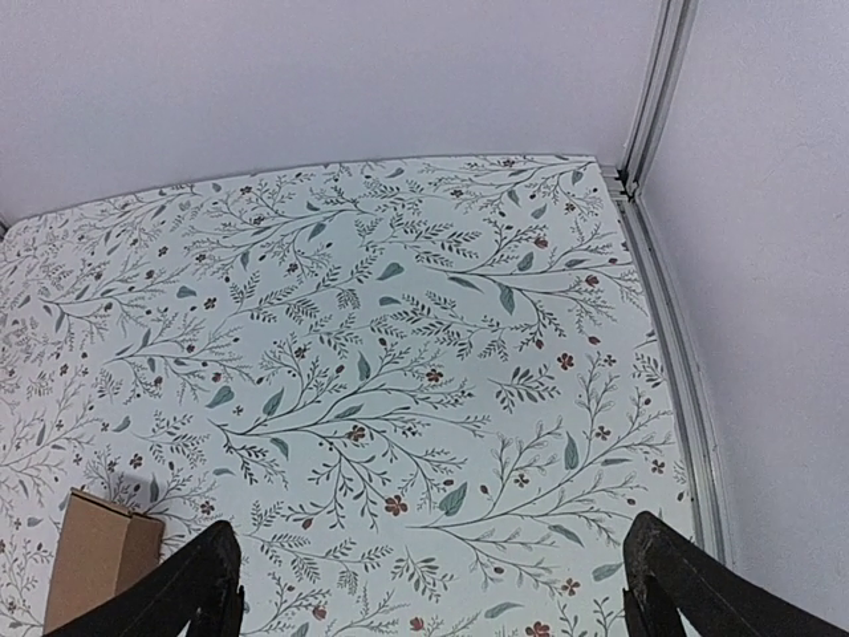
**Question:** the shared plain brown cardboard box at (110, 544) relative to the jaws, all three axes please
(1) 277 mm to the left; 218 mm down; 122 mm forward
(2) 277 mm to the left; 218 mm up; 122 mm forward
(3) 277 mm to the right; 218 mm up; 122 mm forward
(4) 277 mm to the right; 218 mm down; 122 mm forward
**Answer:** (1)

